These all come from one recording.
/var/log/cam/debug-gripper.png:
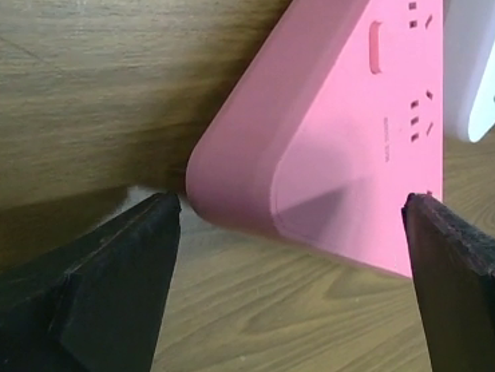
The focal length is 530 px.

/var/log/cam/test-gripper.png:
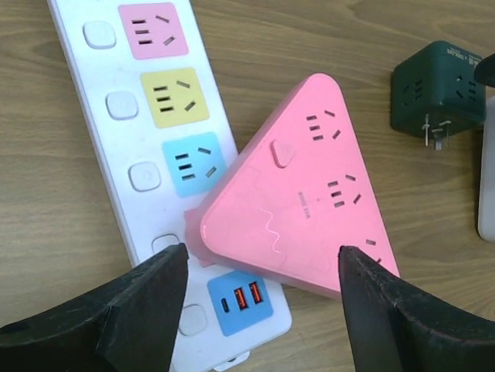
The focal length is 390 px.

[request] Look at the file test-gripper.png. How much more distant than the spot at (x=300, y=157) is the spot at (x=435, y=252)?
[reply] Approx. 9.9 centimeters.
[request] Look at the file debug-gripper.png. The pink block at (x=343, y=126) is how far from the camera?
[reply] Approx. 15.0 centimeters.
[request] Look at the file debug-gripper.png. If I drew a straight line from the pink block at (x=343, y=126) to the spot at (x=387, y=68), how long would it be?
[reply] Approx. 3.0 centimeters.
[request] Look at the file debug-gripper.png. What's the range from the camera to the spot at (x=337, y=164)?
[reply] Approx. 15.1 centimeters.
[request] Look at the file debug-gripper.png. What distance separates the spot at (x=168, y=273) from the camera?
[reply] Approx. 15.1 centimeters.
